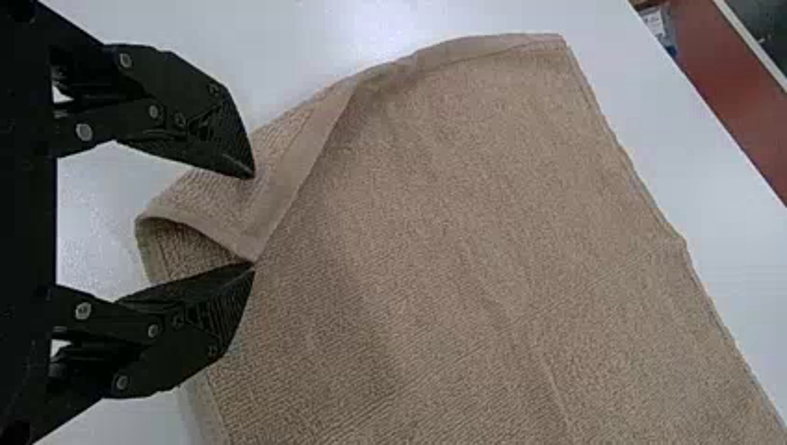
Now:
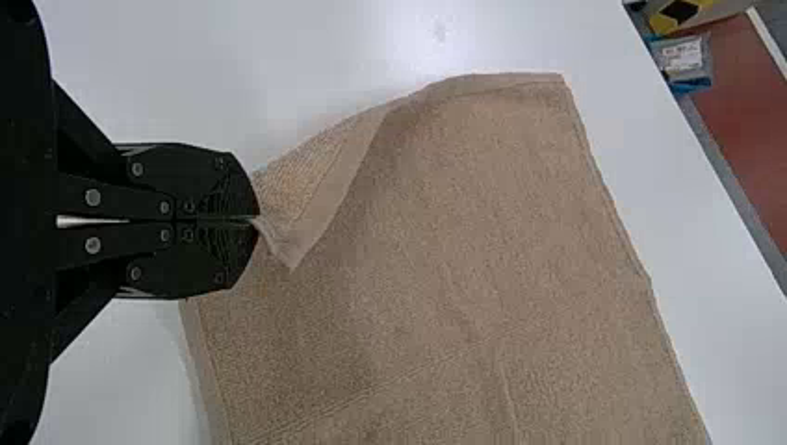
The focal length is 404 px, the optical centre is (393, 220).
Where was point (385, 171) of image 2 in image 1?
[384, 145]
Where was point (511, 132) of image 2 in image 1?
[514, 96]
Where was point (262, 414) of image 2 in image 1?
[272, 436]
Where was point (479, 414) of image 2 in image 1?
[523, 408]
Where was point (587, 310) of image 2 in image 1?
[622, 279]
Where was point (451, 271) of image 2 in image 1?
[471, 249]
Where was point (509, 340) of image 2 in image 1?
[544, 320]
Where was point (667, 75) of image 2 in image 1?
hidden
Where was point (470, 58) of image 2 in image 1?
[460, 23]
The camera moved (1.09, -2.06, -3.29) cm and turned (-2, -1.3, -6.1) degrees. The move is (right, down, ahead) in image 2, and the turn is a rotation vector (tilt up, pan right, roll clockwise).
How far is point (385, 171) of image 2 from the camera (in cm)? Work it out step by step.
Same point in image 1: (384, 145)
Lens distortion: small
With the camera's turn undone = (384, 145) rotated by (2, 1.3, 6.1) degrees = (402, 130)
Parallax in y = 130 − 171 = -41 px
Pixels from centre = 130 − 220 = -90 px
Depth = (focal length × move down − pixels from centre × move ahead) / parallax = (404 × (-2.06) − (-90) × (-3.29)) / (-41) = (-832.24 − 296.1) / (-41) = -1128.34 / (-41) = 27.5 cm
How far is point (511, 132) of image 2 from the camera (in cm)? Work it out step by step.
Same point in image 1: (514, 96)
Lens distortion: small
With the camera's turn undone = (514, 96) rotated by (2, 1.3, 6.1) degrees = (539, 94)
Parallax in y = 94 − 132 = -38 px
Pixels from centre = 94 − 220 = -126 px
Depth = (focal length × move down − pixels from centre × move ahead) / parallax = (404 × (-2.06) − (-126) × (-3.29)) / (-38) = (-832.24 − 414.54) / (-38) = -1246.78 / (-38) = 32.8 cm
